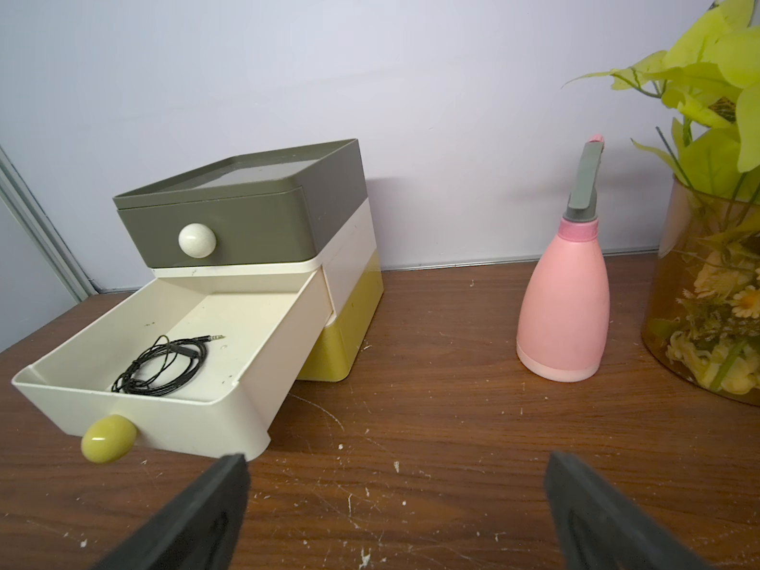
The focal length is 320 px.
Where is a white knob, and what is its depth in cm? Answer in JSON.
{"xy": [197, 237], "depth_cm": 29.2}
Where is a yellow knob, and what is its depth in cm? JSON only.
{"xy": [107, 441], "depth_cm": 22.1}
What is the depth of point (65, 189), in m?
0.620
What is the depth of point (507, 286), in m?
0.501
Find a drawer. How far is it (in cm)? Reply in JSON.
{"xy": [274, 345], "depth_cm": 25.2}
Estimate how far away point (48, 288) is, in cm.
66.5
